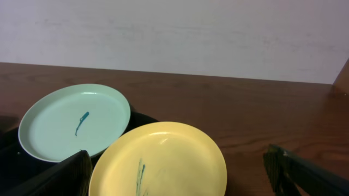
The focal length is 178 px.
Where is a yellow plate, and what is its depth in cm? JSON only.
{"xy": [163, 163], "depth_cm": 26.8}
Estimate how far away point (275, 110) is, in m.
0.448
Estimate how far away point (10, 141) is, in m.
0.300
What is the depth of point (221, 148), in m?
0.330
